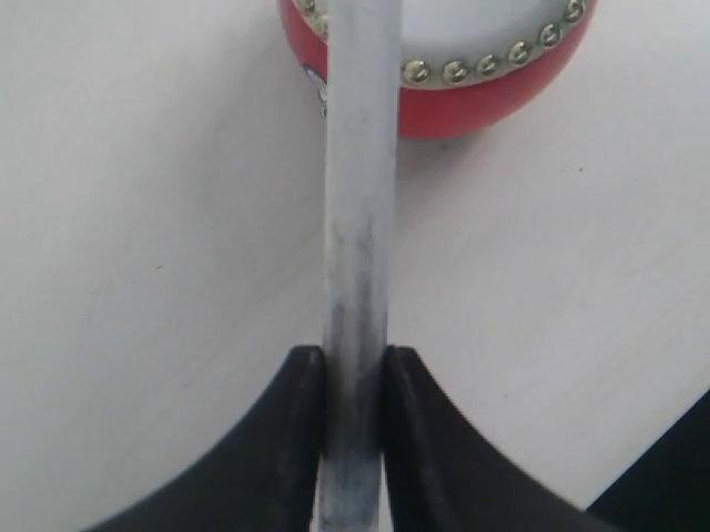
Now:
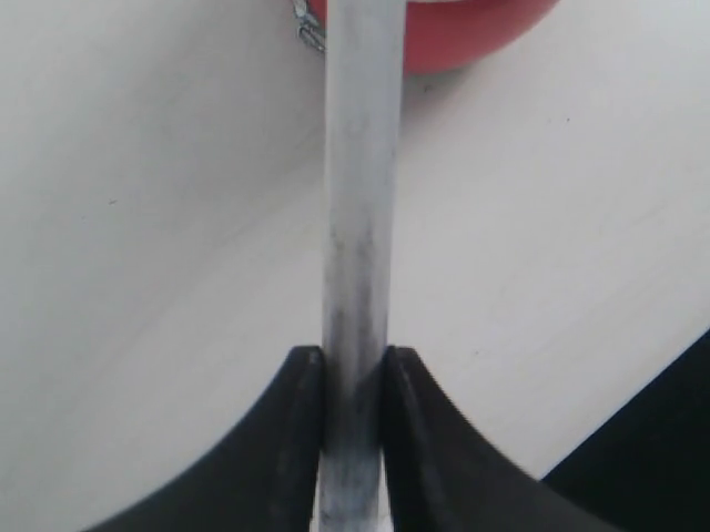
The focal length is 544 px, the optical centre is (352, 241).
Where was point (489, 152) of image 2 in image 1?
[506, 203]
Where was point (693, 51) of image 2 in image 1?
[698, 97]
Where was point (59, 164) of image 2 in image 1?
[109, 235]
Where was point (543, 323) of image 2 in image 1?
[569, 365]
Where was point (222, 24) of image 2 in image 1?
[251, 101]
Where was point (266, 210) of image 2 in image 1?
[298, 268]
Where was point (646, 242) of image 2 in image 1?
[665, 282]
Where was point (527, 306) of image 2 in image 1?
[552, 349]
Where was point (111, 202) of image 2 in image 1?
[156, 267]
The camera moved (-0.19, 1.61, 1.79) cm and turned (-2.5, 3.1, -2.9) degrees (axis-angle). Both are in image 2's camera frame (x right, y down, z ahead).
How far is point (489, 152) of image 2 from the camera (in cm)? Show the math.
In image 1: (506, 203)
Lens distortion: small
With the camera's turn undone = (506, 203) rotated by (2.5, -3.1, 2.9) degrees = (477, 187)
Parallax in y = 187 − 152 = 35 px
Pixels from centre = 187 − 241 = -54 px
Depth = (focal length × move down − pixels from centre × move ahead) / parallax = (544 × 1.61 − (-54) × 1.79) / 35 = (875.84 − (-96.66)) / 35 = 972.5 / 35 = 27.8 cm
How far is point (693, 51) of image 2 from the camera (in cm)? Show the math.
In image 1: (698, 97)
Lens distortion: small
With the camera's turn undone = (698, 97) rotated by (2.5, -3.1, 2.9) degrees = (669, 93)
Parallax in y = 93 − 51 = 42 px
Pixels from centre = 93 − 241 = -148 px
Depth = (focal length × move down − pixels from centre × move ahead) / parallax = (544 × 1.61 − (-148) × 1.79) / 42 = (875.84 − (-264.92)) / 42 = 1140.76 / 42 = 27.2 cm
